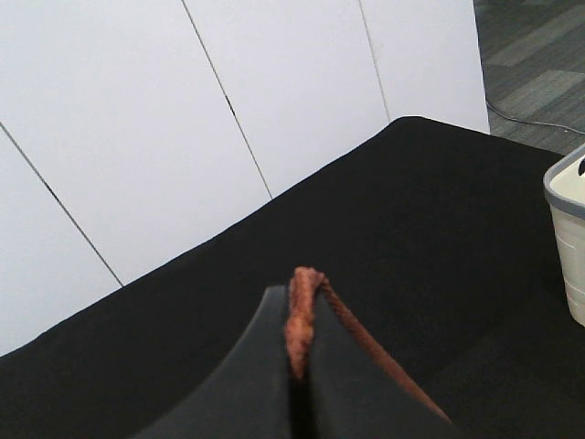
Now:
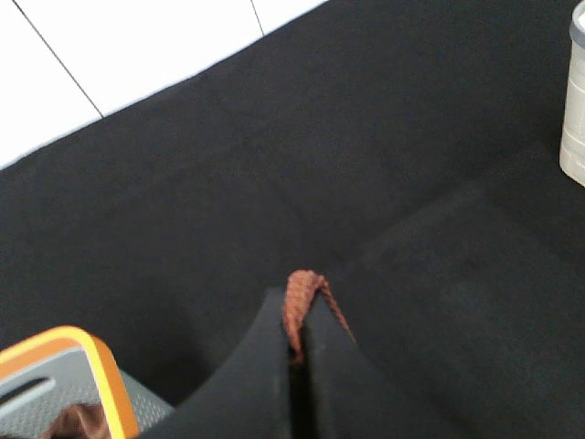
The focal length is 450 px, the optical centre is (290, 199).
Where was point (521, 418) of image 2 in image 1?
out of view
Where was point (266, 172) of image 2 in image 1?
hidden
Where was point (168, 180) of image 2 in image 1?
[185, 349]
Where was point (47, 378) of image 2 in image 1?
out of view
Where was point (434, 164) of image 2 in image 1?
[447, 318]
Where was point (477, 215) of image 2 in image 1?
[499, 372]
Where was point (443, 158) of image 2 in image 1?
[455, 312]
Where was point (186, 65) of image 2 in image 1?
[203, 231]
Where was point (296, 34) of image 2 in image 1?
[302, 197]
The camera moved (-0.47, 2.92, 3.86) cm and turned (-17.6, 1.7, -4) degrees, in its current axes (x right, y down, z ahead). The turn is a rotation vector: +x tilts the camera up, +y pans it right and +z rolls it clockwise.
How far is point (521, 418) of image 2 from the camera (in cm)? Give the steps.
Match in image 1: out of view, so can't triangulate
Depth ~ 42.5 cm
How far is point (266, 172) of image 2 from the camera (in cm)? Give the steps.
Match in image 1: hidden, so can't triangulate
Depth ~ 73.3 cm
